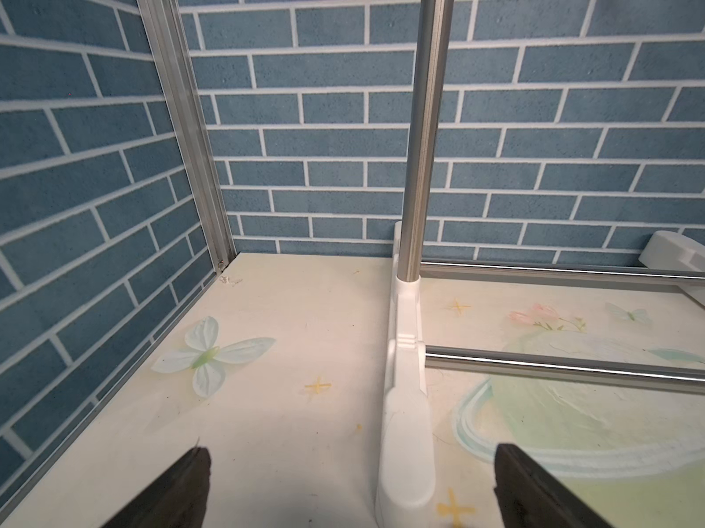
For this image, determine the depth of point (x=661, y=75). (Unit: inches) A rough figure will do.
14
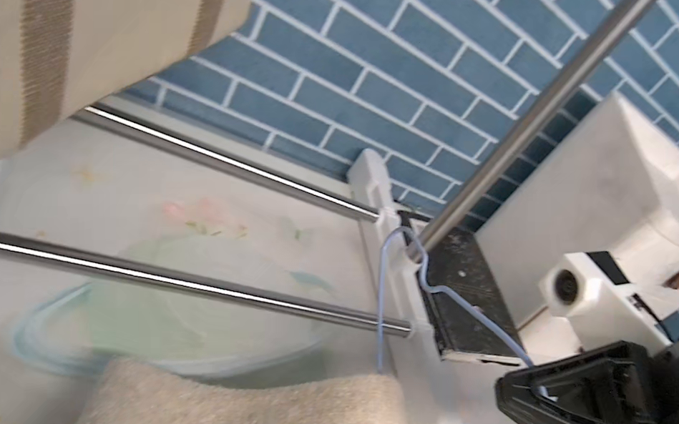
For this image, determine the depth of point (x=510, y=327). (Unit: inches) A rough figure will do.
24
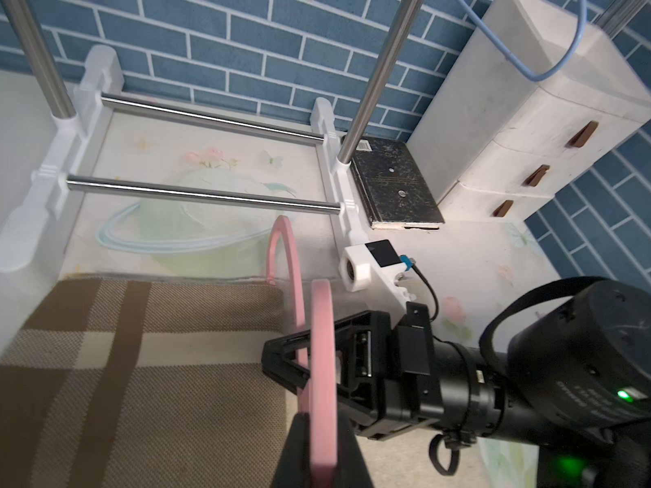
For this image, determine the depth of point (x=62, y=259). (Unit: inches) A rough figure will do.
11
